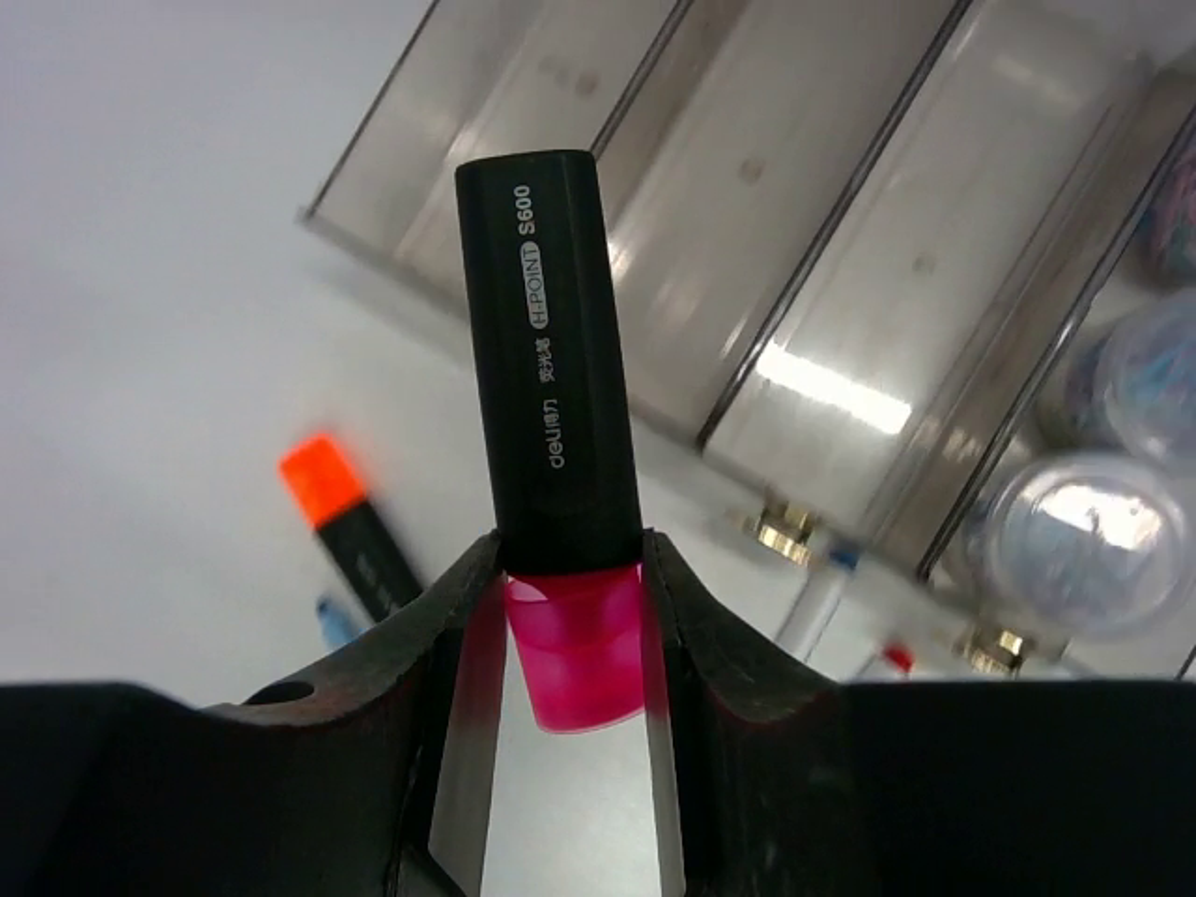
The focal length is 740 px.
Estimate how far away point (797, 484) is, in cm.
28.9
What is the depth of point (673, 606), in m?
0.102
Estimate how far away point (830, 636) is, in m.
0.285
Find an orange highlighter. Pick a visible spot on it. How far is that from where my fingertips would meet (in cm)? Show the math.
Where the fingertips would meet: pixel (575, 550), depth ≈ 14.9 cm
Orange highlighter: pixel (318, 471), depth ≈ 30.4 cm
Ahead = object depth − fingertip depth = 30.4 − 14.9 = 15.5 cm
Right of the fingertips ≈ -11.2 cm
Down from the fingertips ≈ -1.2 cm
Straight-line distance = √(ahead² + right² + down²) = √(15.5² + (-11.2)² + (-1.2)²) = 19.2 cm
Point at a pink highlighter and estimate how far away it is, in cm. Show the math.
Location: (533, 234)
Edge pixels: (522, 156), (594, 727)
Span in the image = √((594 − 522)² + (727 − 156)²) = 576 px
Actual span ≈ 10.8 cm
Distance = focal length × actual span ÷ span in the image = 740 × 10.8 ÷ 576 = 13.9 cm
